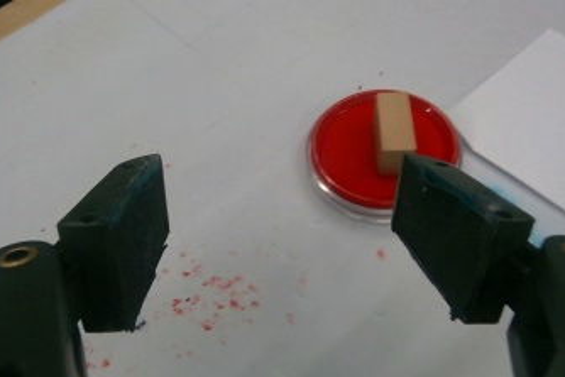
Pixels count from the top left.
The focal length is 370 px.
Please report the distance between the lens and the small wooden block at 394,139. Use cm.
around 16.8 cm
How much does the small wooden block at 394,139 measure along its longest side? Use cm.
around 4.0 cm
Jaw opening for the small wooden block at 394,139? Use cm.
around 1.7 cm
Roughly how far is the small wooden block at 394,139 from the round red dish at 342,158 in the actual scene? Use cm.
around 3.4 cm
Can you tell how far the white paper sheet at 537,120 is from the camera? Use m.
around 0.201 m
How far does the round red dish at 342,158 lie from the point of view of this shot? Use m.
around 0.196 m
